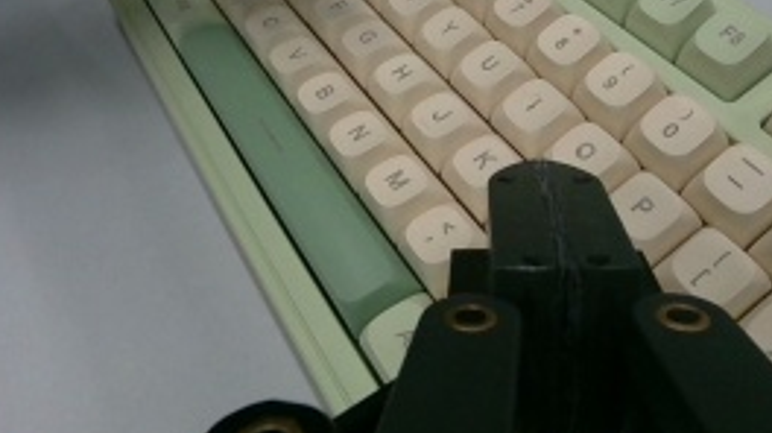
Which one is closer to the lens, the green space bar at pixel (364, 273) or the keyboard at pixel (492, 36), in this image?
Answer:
green space bar
